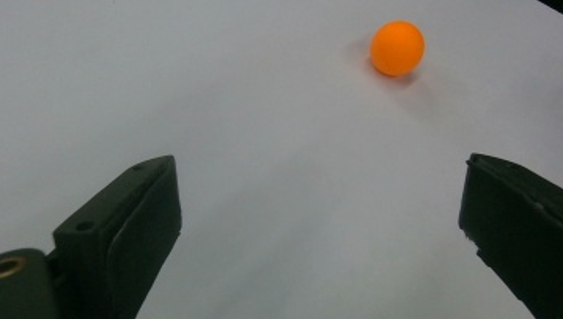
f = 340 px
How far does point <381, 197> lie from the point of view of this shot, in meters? 0.204m
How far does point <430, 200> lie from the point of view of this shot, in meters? 0.208m
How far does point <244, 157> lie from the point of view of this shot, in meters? 0.205m
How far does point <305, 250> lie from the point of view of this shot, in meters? 0.179m
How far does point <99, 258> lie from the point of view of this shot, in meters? 0.064m
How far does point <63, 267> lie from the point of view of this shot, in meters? 0.065m
